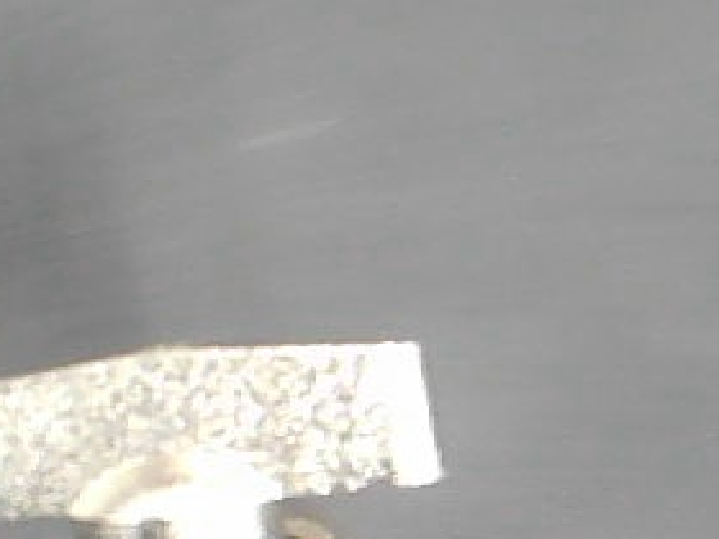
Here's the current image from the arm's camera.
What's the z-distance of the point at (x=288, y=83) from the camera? About 0.267 metres from the camera.
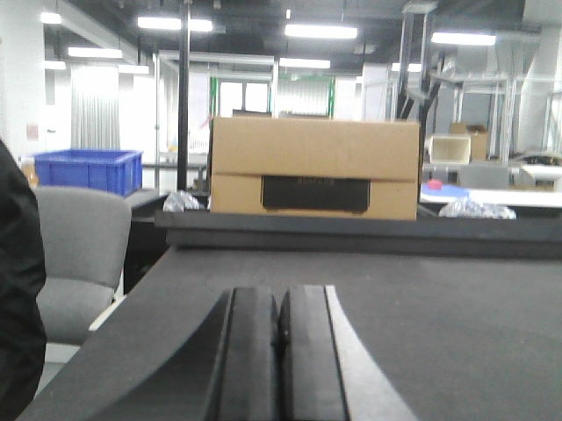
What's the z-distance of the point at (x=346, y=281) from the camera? About 0.771 metres from the camera.
